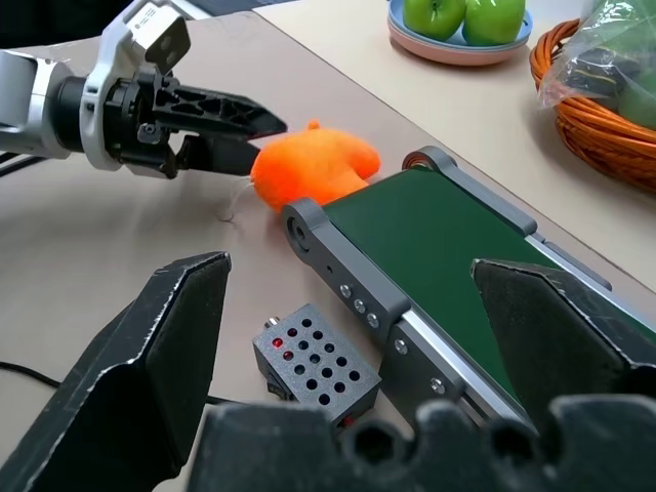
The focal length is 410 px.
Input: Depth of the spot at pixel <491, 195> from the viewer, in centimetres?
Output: 24.7
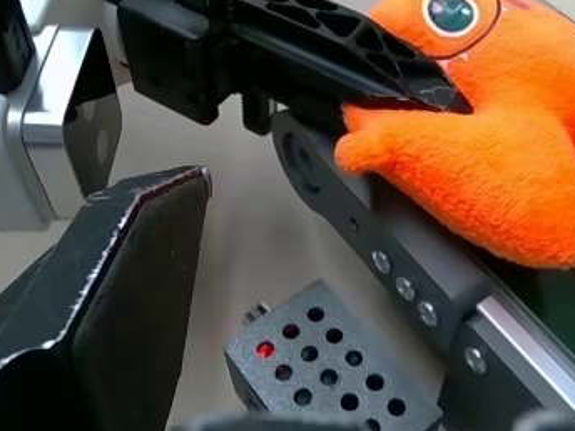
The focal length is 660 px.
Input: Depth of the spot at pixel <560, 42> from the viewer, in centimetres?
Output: 18.3
